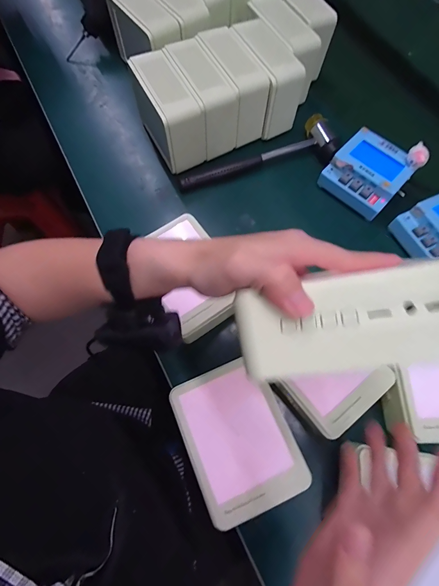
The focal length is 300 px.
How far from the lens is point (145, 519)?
0.45 meters

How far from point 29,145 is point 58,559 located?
0.81 m

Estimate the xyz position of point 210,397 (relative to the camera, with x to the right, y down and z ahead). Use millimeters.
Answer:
(-12, 134, 390)

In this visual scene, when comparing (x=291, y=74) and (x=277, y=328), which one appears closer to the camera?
(x=277, y=328)

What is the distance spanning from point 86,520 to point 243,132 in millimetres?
621

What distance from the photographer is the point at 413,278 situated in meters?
0.16

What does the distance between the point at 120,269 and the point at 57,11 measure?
77.8cm

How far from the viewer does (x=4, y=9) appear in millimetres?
657

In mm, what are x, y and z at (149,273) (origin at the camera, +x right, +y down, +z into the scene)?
(-51, -14, 222)

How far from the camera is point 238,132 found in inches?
18.49

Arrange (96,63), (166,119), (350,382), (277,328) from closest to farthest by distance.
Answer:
(277,328) → (350,382) → (166,119) → (96,63)

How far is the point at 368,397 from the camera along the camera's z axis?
0.32 metres

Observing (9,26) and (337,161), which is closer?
(337,161)

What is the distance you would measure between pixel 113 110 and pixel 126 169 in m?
0.12

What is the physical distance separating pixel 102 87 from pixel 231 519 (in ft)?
2.29

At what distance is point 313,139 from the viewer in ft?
1.58

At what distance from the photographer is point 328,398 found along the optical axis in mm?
324

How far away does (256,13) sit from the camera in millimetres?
475

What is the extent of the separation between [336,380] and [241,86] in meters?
0.40

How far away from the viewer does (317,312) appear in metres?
0.17

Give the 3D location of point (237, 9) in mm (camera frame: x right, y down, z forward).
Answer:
(29, -465, 500)

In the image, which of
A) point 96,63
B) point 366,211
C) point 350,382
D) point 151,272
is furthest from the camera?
point 96,63

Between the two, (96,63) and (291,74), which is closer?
(291,74)
